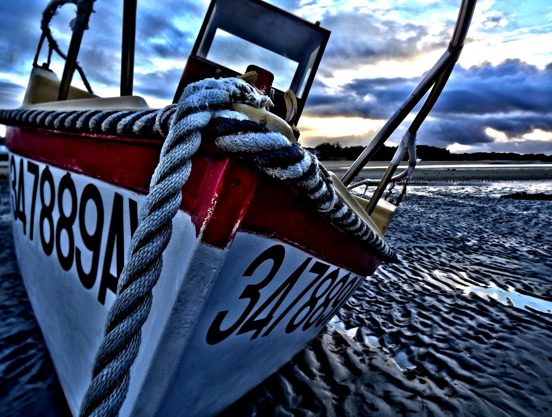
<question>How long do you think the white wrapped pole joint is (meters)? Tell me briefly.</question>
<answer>Around 0.18 m, longest side.</answer>
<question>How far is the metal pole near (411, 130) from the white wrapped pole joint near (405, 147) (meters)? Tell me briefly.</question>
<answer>I'd say 0.09 m.</answer>
